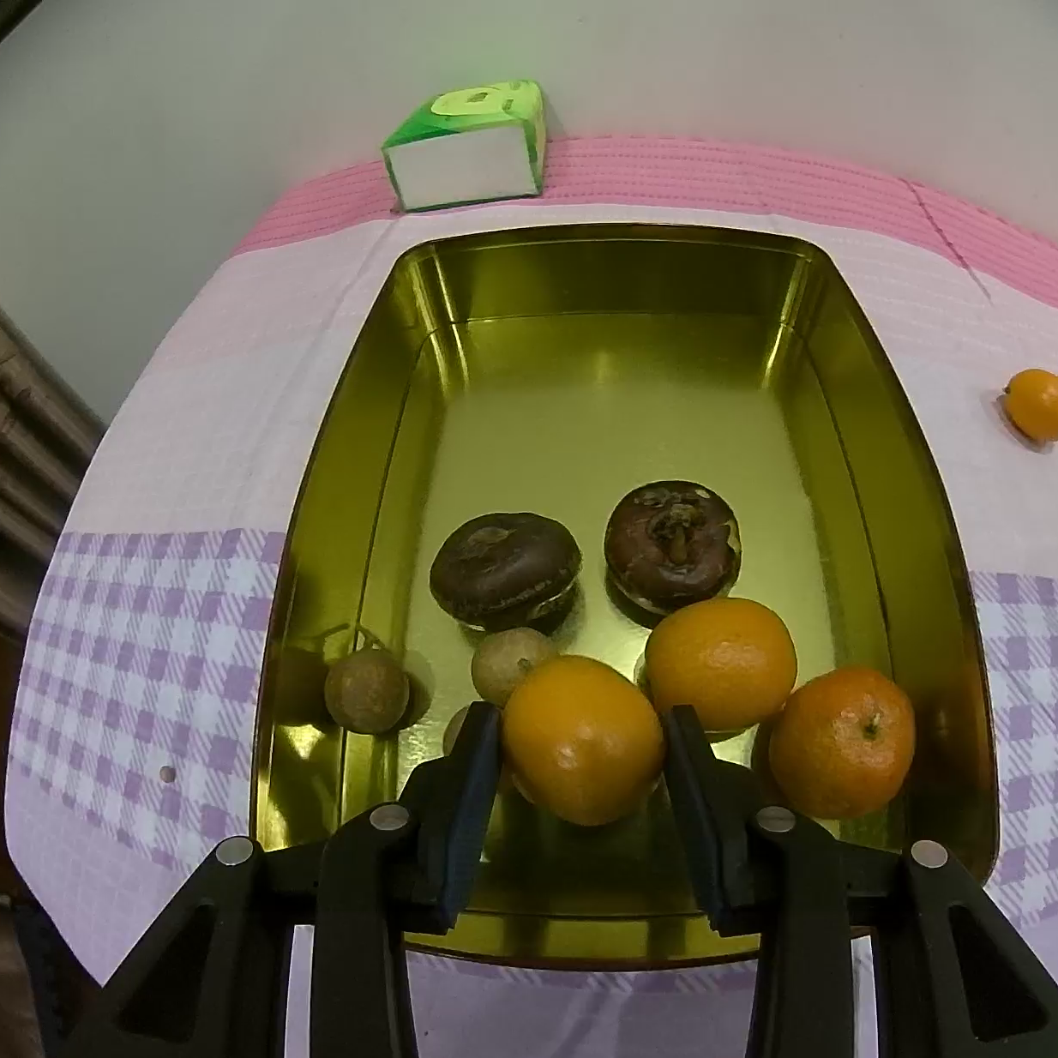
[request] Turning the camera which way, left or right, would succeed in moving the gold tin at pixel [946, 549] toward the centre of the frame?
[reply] Right.
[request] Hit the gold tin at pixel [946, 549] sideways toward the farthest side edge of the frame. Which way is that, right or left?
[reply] Left.
